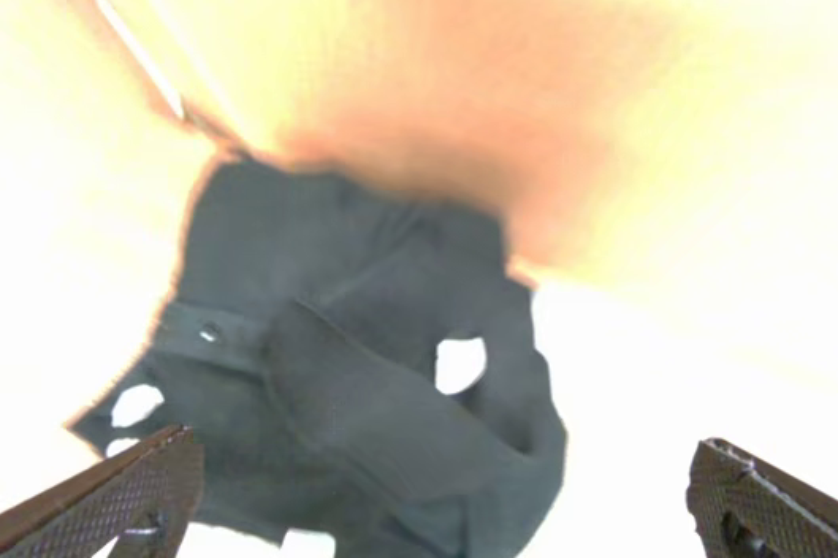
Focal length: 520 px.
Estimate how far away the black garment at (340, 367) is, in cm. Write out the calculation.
Real size: about 24.2 cm
Opposite edges: (161, 321), (562, 424)
Size in the image = sqrt((562 - 161)^2 + (424 - 321)^2) = 414 px
Depth = focal length * real size / size in the image = 520 * 24.2 / 414 = 30.4 cm
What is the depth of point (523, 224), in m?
0.391
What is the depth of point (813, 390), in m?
0.430
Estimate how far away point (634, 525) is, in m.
0.383
